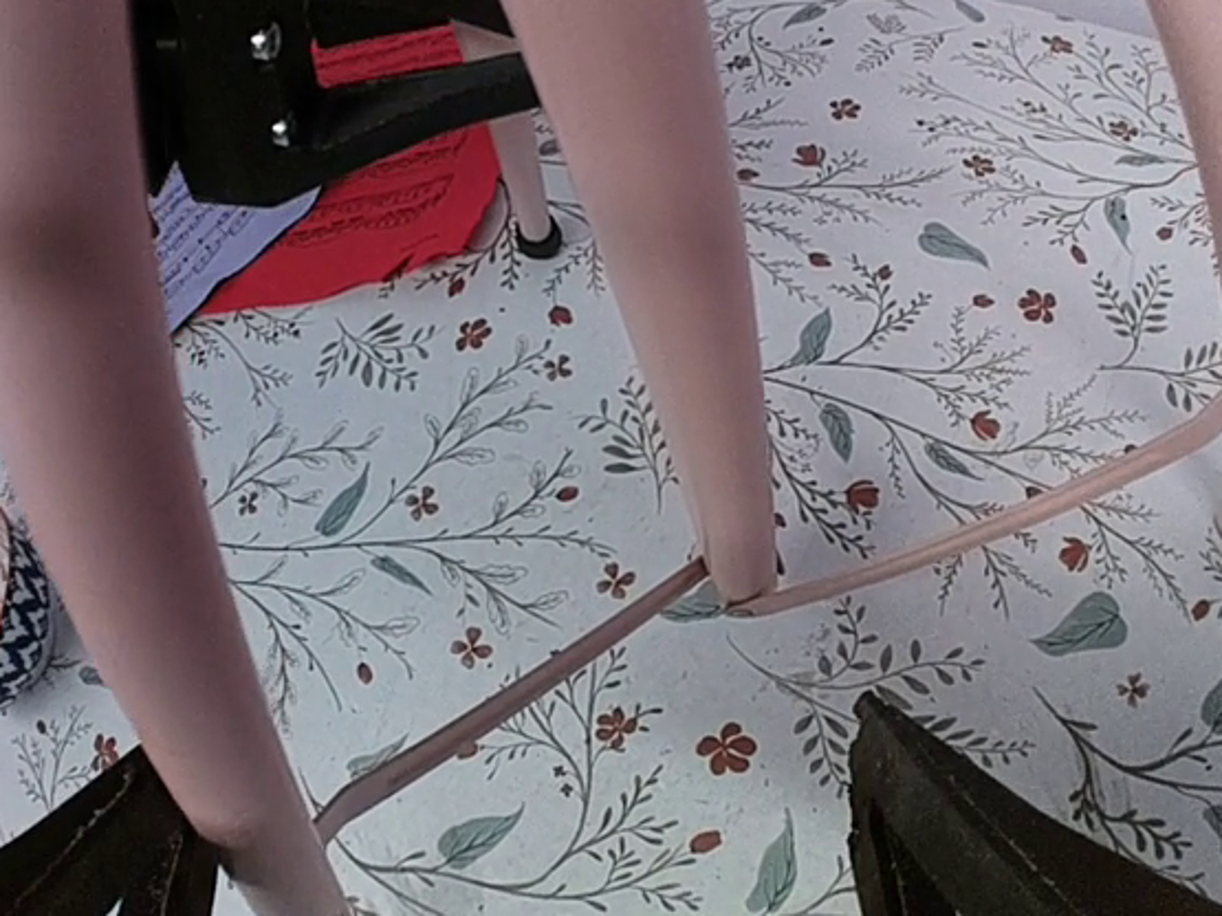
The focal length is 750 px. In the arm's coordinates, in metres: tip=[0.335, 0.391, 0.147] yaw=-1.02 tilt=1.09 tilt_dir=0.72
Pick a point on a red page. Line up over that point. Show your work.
Red page: at (408, 212)
Spot straight below the gripper: (673, 807)
Error right in the image ≈ -0.100 m
Error up in the image ≈ 0.283 m
Image right, in the arm's axes = (cos(yaw), sin(yaw)) = (cos(-1.02), sin(-1.02)) = (0.523, -0.852)
Image up, in the arm's axes = (-sin(yaw), cos(yaw)) = (0.852, 0.523)
Move = error right × image right + error up × image up = -0.100 × (0.523, -0.852) + 0.283 × (0.852, 0.523) = (0.189, 0.233) m
Target = tip + move = (0.335, 0.391) + (0.189, 0.233) = (0.524, 0.624) m
Distance to move = √(0.189² + 0.233²) = 0.300 m
Lined up before the move (within 0.02 m)? 0.300 ≥ 0.02, so no
